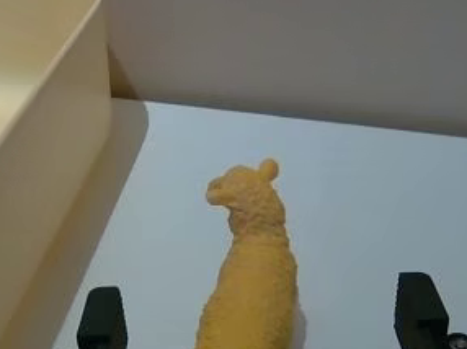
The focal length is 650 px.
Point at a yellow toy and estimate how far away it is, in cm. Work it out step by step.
Location: (239, 263)
Edge pixels: (211, 293), (295, 305)
Size in the image = √((295 − 211)² + (305 − 293)²) = 85 px
True size ≈ 2.6 cm
Depth = focal length × true size ÷ size in the image = 650 × 2.6 ÷ 85 = 19.9 cm
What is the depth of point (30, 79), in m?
0.337
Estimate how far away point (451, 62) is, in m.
0.301
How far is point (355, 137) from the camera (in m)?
0.322
